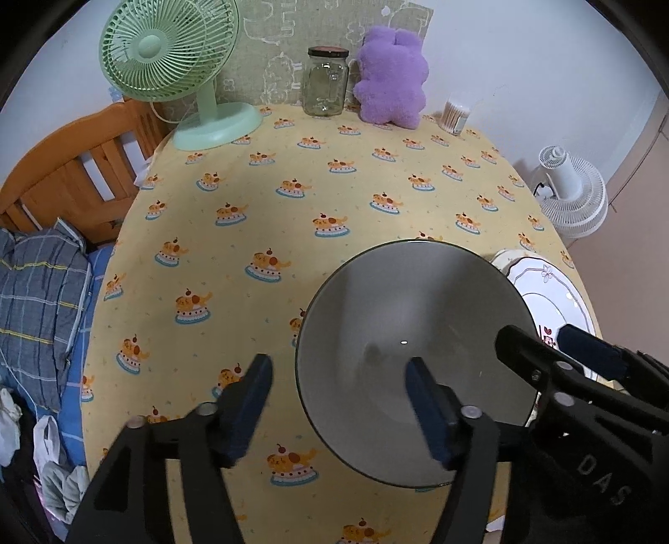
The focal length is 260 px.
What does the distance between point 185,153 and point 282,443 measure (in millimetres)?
430

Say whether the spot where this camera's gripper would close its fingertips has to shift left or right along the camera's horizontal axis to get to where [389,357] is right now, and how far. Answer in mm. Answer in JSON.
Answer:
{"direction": "right", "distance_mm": 28}

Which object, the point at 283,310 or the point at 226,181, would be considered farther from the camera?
the point at 226,181

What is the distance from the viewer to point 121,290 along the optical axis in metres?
0.208

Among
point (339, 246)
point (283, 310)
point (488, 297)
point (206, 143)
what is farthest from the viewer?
point (206, 143)

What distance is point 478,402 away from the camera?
0.119m

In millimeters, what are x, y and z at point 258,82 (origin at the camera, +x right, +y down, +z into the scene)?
(-163, -432, 380)

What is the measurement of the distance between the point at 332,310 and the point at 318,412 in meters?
0.047

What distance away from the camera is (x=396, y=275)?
5.18 inches

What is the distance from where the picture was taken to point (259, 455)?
16.4 cm

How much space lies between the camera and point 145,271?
0.728 ft

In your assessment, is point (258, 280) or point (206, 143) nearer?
point (258, 280)

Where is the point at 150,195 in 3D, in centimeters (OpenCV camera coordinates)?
(-26.4, -13.7, 27.3)

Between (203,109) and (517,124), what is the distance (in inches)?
30.93

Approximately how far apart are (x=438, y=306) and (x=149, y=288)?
0.861ft

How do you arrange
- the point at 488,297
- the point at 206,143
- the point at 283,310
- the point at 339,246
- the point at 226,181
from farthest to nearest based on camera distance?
the point at 206,143 > the point at 226,181 > the point at 339,246 > the point at 283,310 > the point at 488,297

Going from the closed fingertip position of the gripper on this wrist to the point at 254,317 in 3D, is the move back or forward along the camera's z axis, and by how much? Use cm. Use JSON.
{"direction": "forward", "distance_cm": 8.6}

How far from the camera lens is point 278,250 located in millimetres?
252

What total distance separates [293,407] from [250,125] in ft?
1.418

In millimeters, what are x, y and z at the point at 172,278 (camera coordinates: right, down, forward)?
(-169, -14, 224)

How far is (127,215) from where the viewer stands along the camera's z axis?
256mm

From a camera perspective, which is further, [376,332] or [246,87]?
[246,87]

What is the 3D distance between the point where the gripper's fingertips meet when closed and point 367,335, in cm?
2.0

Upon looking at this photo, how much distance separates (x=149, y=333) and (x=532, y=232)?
533 mm

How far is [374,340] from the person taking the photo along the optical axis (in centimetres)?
13.3

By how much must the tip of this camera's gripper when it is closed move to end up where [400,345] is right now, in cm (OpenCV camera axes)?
(3.5, -0.6, 0.5)

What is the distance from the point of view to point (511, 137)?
52.6cm
